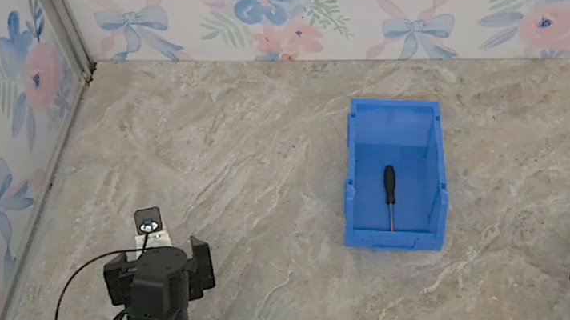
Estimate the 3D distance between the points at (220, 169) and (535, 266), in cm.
55.7
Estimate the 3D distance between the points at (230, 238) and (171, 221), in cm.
10.7
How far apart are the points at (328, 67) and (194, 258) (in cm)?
55.1
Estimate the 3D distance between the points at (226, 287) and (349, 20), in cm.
56.3
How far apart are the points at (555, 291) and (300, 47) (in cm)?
66.2
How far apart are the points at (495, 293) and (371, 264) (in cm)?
19.6
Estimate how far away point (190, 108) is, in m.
1.156
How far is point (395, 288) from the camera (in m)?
0.928
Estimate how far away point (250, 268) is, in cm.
94.9
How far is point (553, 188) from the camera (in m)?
1.045
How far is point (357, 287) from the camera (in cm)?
93.2
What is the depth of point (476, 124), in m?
1.134
